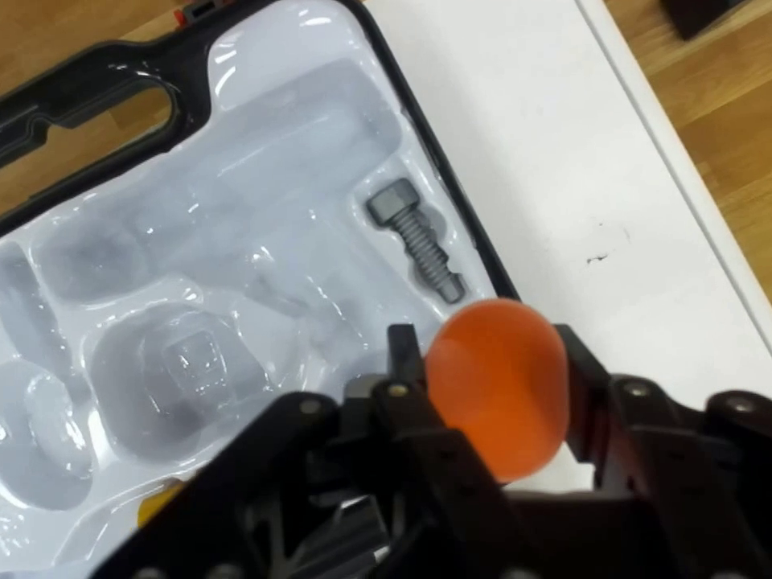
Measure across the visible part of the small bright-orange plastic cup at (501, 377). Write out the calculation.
Physical size ≈ 4.3 cm
Edge pixels: (449, 319), (561, 443)
Apparent size = √((561 - 449)² + (443 - 319)²) = 167 px
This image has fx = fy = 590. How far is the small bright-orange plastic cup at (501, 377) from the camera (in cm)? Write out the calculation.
Distance = focal length × physical size / apparent size = 590 × 4.3 / 167 = 15.2 cm
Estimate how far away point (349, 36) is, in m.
0.231
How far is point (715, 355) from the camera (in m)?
0.292
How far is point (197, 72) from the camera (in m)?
0.239
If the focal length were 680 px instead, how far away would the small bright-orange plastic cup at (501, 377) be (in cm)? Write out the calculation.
Distance = focal length × physical size / apparent size = 680 × 4.3 / 167 = 17.5 cm
